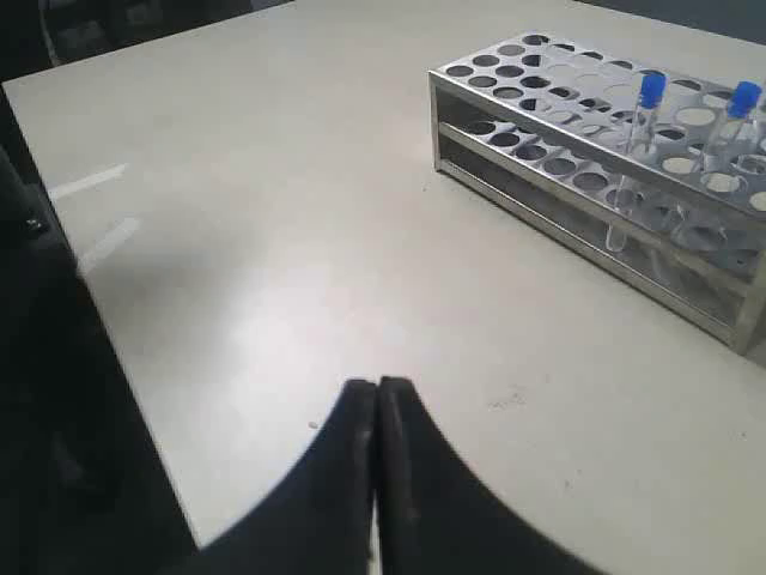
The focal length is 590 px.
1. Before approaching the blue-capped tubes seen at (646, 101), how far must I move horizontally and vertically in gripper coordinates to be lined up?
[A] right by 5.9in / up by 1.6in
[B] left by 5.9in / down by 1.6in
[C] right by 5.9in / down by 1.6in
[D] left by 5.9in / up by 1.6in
[A] right by 5.9in / up by 1.6in
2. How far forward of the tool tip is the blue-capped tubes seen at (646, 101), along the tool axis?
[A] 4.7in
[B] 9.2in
[B] 9.2in
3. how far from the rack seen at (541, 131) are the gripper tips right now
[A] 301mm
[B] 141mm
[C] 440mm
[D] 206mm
[A] 301mm
